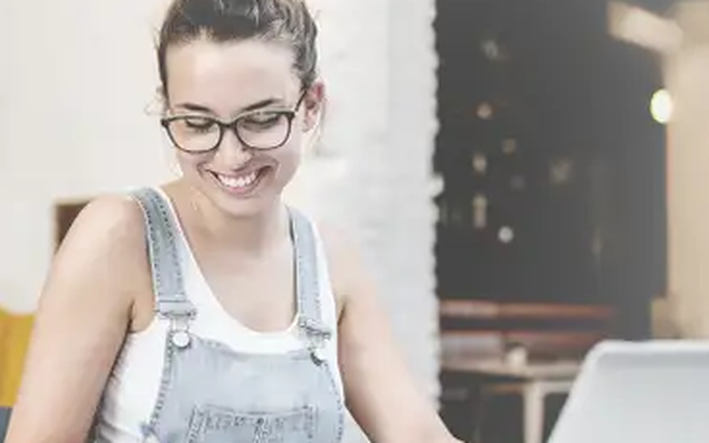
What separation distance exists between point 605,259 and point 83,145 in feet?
4.39

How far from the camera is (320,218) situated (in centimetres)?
301

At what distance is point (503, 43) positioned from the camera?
285 cm

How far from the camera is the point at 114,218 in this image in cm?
152

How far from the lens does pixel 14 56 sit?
132 inches

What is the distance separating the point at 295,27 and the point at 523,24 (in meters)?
1.16

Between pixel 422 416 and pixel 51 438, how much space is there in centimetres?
47

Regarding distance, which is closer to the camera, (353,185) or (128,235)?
(128,235)

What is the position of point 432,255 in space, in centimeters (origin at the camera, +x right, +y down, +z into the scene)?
(17, 7, 297)

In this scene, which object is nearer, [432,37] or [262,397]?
[262,397]

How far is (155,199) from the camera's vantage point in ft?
5.19

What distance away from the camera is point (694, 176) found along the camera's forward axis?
2486mm

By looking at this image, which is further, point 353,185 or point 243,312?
point 353,185

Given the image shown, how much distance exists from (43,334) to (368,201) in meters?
1.61

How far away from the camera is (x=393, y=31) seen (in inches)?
117

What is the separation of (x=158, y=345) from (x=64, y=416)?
14 cm

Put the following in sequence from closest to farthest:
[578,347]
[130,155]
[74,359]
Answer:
[74,359]
[578,347]
[130,155]

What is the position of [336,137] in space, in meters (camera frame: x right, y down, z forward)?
(-0.04, -0.18, 3.02)

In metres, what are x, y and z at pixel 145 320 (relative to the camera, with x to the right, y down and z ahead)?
(-0.23, 0.11, 1.51)

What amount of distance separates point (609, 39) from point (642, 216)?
347 millimetres

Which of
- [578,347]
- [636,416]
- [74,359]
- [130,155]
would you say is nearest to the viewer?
[636,416]

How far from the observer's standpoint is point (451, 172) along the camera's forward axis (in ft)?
9.61

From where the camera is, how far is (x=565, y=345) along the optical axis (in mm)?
2682
